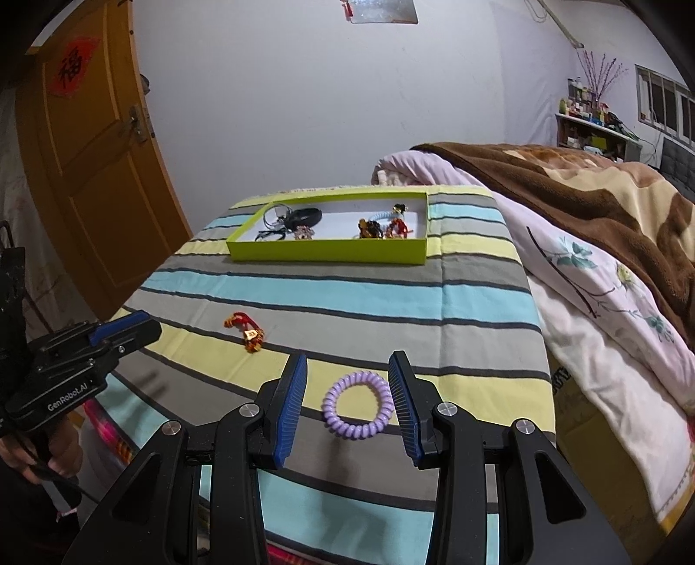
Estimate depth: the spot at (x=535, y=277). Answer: About 387 millimeters.
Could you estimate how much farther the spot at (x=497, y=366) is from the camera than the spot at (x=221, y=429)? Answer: About 113 millimeters.
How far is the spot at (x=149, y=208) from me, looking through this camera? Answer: About 914 millimeters.
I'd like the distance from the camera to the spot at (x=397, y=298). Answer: About 262 millimeters.
